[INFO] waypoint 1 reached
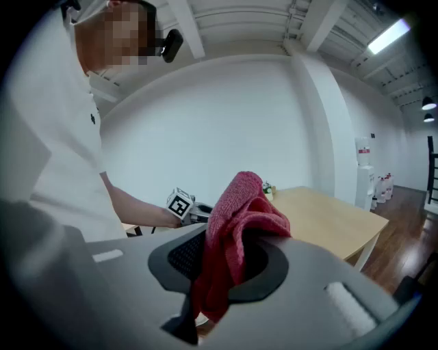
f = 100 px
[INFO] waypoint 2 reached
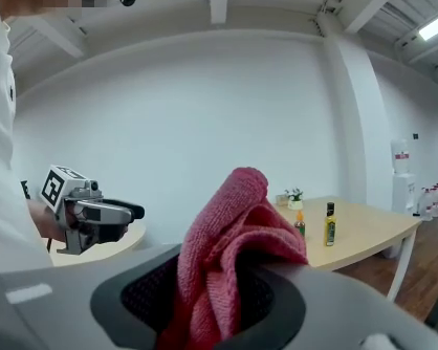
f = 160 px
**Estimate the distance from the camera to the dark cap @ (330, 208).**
673 mm.

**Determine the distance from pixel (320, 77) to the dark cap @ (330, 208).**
1660 mm.

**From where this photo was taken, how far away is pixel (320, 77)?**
1510 mm.

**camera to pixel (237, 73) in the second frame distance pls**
1460 mm.

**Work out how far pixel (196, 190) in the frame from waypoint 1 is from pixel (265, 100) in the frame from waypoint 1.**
1418 mm.

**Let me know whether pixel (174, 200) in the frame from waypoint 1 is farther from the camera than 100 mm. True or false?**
True.

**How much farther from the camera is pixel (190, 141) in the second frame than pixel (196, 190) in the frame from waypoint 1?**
206 mm.

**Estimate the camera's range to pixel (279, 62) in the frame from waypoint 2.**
1478 mm.

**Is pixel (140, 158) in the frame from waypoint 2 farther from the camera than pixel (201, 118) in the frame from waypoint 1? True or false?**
True.

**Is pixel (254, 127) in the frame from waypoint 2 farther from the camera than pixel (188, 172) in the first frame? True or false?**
True.

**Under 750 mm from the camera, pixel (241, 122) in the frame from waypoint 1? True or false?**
False.

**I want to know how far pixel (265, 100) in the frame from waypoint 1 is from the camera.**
1053 mm.

